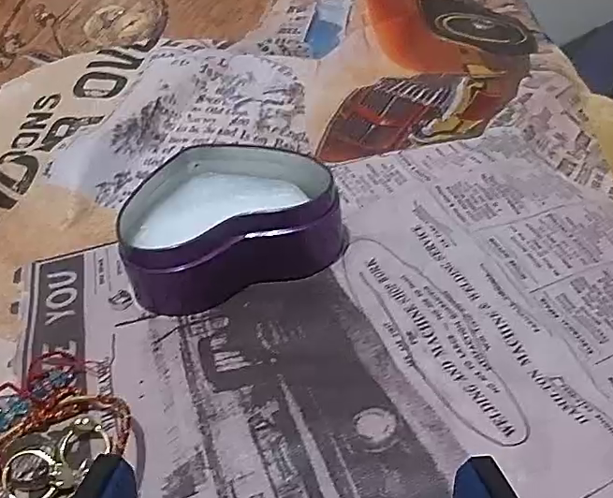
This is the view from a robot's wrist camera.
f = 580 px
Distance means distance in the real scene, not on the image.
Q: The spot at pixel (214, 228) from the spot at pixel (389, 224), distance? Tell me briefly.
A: I'd say 8.9 cm.
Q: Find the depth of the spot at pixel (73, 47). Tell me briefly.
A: Depth: 57.0 cm.
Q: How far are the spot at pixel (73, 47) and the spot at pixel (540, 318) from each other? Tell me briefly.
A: About 55.2 cm.
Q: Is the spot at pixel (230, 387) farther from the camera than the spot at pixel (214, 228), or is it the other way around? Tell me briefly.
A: The farther one is the spot at pixel (214, 228).
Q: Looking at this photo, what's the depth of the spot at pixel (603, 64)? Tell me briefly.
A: I'd estimate 122.0 cm.
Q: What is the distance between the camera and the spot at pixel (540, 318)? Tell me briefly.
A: Depth: 22.0 cm.
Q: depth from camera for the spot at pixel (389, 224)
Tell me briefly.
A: 27.8 cm, roughly.
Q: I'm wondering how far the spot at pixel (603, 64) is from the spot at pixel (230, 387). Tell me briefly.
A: It's about 136.2 cm.
